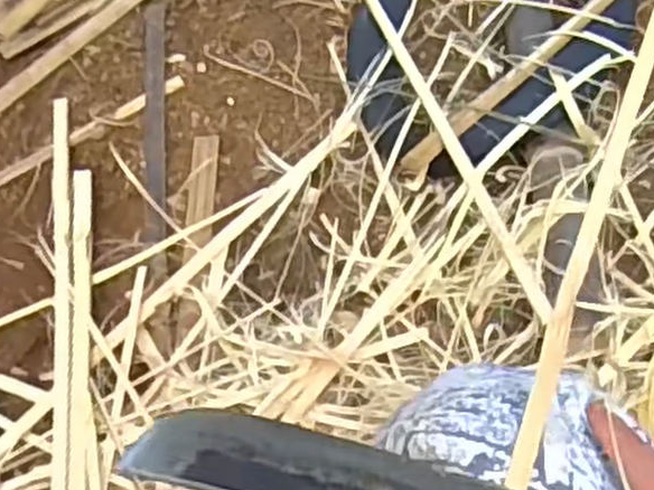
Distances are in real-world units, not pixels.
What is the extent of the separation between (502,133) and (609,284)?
0.206m

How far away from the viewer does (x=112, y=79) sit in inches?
42.62

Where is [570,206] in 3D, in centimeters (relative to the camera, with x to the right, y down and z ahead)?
(25.0, -3.9, 85.0)

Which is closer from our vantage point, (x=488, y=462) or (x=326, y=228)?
(x=488, y=462)

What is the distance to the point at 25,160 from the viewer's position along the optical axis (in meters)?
1.060

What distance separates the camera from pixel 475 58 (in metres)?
1.058

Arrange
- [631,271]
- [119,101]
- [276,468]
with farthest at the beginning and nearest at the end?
[119,101] → [631,271] → [276,468]

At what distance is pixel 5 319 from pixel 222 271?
0.748ft

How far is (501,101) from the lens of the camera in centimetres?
93.7

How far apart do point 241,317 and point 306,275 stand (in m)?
0.083

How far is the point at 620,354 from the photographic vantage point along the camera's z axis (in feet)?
2.571

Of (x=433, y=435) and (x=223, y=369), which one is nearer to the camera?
(x=433, y=435)

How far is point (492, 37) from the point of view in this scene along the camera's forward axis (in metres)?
1.056

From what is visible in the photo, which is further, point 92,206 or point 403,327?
point 92,206

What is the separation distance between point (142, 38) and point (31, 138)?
0.177 metres

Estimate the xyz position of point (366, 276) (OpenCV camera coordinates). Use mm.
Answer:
(43, 33, 900)

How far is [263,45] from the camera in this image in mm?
1091

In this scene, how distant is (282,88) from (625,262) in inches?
18.44

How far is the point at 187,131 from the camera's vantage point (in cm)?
103.1

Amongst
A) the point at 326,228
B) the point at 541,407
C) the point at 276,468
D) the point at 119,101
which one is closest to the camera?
the point at 276,468

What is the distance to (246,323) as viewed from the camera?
2.944 feet

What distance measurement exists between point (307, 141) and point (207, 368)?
0.970 feet

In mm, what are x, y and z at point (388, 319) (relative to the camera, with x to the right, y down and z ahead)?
(64, 76, 876)
